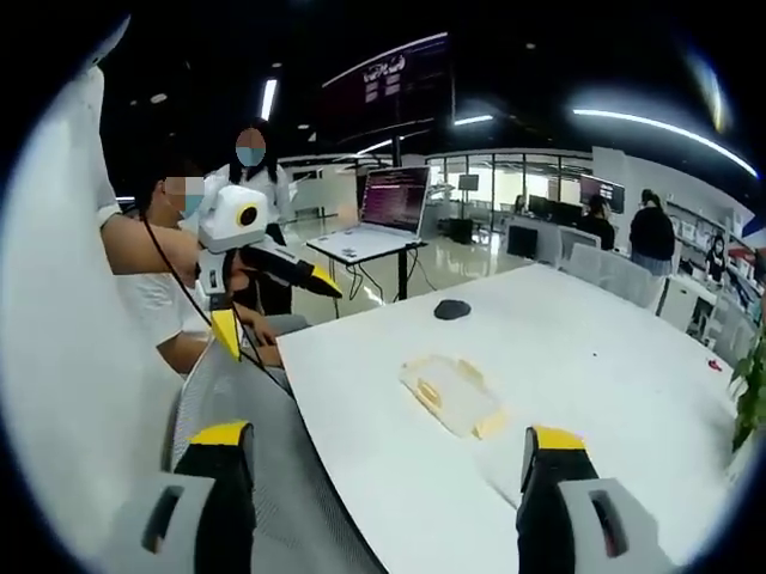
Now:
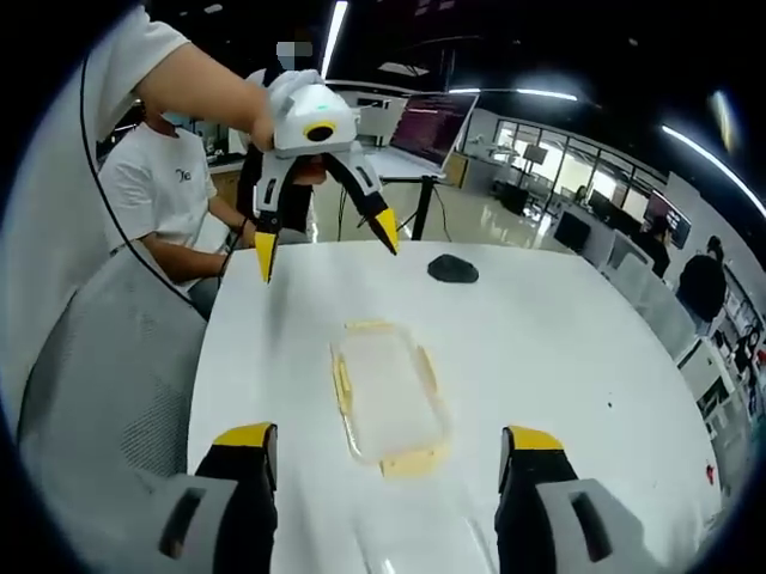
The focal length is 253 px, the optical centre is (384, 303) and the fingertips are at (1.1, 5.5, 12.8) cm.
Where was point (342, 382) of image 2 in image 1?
[429, 393]
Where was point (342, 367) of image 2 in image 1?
[425, 385]
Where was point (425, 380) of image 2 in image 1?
[471, 379]
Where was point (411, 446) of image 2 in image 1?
[485, 415]
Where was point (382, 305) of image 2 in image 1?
[417, 347]
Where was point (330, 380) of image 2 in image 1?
[414, 400]
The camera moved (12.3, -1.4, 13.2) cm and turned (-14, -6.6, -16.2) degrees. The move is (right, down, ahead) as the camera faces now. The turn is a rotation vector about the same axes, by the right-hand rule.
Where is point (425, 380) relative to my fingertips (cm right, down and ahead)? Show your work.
In image 1: (471, 379)
Lens distortion: too large to triangulate
Depth by eye ≈ 29.3 cm
Right of the camera ≈ 5.0 cm
Down from the camera ≈ 9.3 cm
Offset = (right, down, depth) - fingertips = (5.0, 9.3, 29.3) - (1.1, 5.5, 12.8) = (3.9, 3.8, 16.5) cm
Would closing now pinch that exact spot? no
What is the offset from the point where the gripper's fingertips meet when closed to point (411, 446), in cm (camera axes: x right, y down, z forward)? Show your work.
In image 1: (485, 415)
Lens distortion: too large to triangulate
Depth by eye ≈ 22.7 cm
Right of the camera ≈ 2.7 cm
Down from the camera ≈ 14.6 cm
Offset = (right, down, depth) - fingertips = (2.7, 14.6, 22.7) - (1.1, 5.5, 12.8) = (1.6, 9.1, 9.9) cm
Would closing now pinch that exact spot? no
